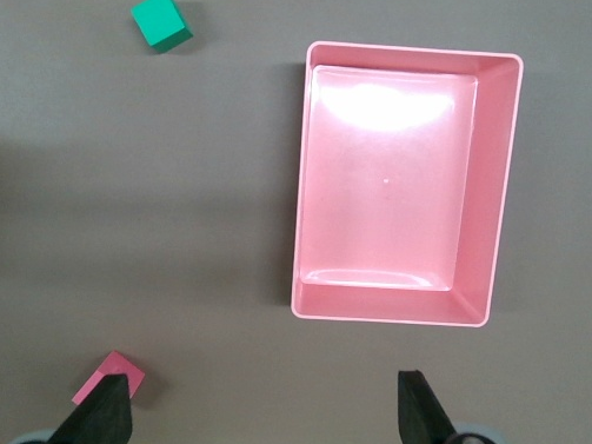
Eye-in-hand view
the pink bin near x=499, y=186 depth from viewpoint = 21.3 inches.
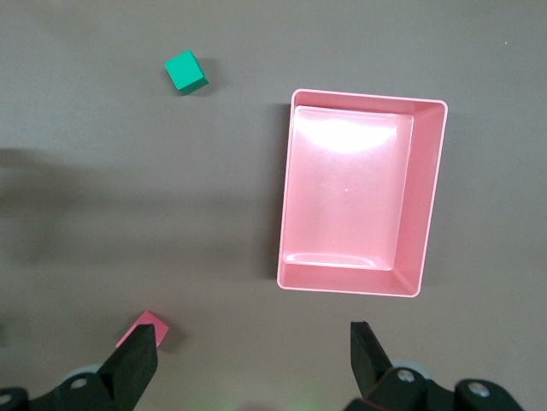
the pink tray near x=427, y=197 depth from viewpoint = 21.5 inches.
